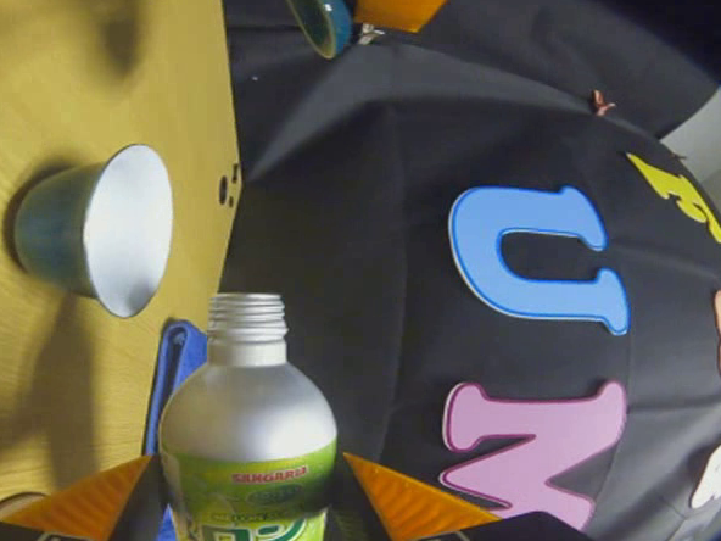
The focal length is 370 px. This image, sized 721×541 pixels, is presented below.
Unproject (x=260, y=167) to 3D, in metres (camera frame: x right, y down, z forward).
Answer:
(-0.173, -0.226, 0.656)

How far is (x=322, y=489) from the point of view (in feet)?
0.35

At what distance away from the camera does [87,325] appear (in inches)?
6.26

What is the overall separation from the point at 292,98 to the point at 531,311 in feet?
1.88

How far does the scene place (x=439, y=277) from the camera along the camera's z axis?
1.721ft

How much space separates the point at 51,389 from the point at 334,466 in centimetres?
14.2

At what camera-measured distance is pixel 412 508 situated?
9.1cm

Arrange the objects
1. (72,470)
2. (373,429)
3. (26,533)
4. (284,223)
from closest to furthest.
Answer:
(26,533), (72,470), (373,429), (284,223)

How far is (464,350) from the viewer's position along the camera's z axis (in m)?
0.48

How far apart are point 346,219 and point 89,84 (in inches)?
17.85

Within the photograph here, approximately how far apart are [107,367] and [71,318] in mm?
59

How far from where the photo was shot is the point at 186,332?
295mm

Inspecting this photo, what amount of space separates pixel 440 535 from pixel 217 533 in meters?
0.08

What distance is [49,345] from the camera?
12.3cm

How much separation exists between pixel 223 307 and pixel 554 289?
552mm

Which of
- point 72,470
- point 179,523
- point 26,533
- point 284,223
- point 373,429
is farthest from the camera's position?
point 284,223

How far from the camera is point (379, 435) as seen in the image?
1.370ft

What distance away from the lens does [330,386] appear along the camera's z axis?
447 mm

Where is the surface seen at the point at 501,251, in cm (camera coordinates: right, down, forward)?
(22.9, -4.4, 54.9)

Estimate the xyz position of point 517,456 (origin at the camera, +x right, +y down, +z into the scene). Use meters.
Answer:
(0.243, 0.260, 0.407)

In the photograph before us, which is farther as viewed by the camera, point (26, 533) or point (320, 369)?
point (320, 369)

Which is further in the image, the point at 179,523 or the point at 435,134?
the point at 435,134

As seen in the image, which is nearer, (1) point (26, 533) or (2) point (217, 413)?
(1) point (26, 533)
